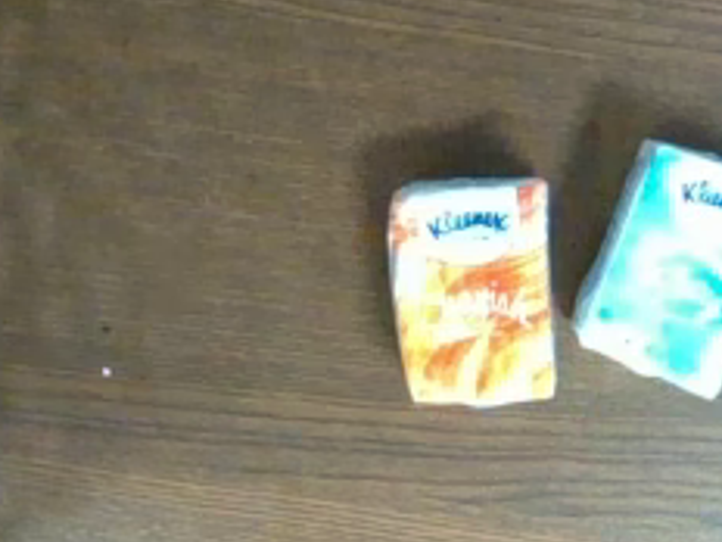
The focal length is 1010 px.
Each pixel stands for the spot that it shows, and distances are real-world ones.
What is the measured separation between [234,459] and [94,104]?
0.142 meters

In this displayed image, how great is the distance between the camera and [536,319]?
346 mm

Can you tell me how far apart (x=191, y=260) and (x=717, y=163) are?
7.52 inches

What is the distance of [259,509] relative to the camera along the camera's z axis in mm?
391

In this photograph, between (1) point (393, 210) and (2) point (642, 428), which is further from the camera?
(2) point (642, 428)

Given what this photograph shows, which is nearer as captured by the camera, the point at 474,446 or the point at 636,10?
the point at 636,10

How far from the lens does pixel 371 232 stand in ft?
1.225

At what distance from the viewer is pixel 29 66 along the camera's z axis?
375 mm

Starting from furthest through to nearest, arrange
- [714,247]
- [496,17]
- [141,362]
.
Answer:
[141,362], [496,17], [714,247]

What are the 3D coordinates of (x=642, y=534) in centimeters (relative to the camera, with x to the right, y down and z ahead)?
(10.5, 9.7, 38.1)

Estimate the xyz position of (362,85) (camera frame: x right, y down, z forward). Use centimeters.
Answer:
(0.1, -6.8, 36.6)

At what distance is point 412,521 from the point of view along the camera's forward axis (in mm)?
387

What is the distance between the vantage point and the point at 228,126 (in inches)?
14.65

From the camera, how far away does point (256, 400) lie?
15.18 inches

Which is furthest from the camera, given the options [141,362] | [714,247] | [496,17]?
[141,362]

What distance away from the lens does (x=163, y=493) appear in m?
0.393

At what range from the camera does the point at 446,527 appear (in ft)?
1.268

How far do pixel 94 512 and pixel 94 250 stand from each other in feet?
0.327

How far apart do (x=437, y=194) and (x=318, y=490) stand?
0.405ft

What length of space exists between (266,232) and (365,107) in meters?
0.059

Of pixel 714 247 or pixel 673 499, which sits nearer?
pixel 714 247

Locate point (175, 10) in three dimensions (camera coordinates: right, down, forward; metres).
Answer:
(-0.068, -0.096, 0.368)

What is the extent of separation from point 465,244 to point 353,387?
0.074 meters
